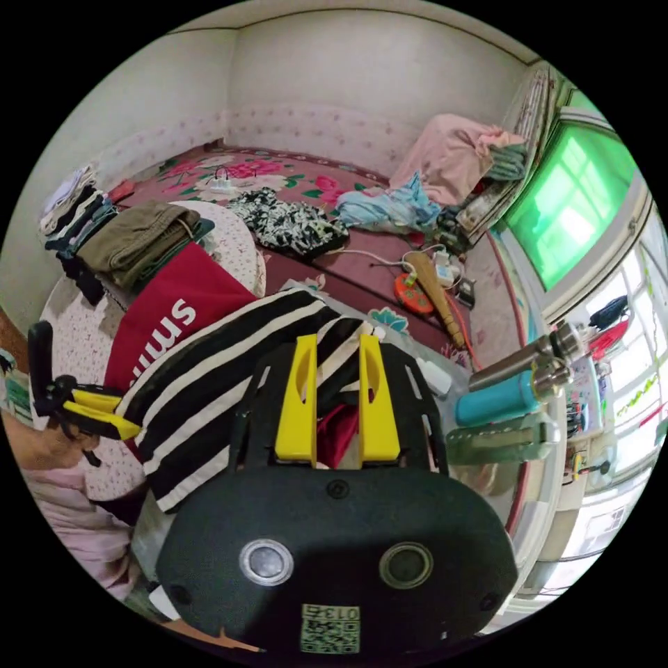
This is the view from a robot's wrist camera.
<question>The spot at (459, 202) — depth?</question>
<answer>82.4 centimeters</answer>
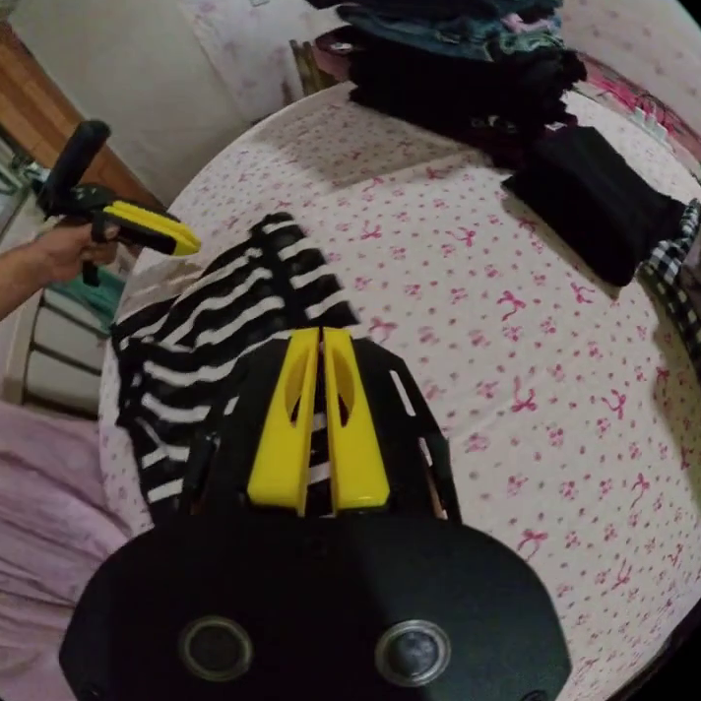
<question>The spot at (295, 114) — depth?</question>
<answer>41.0 centimeters</answer>
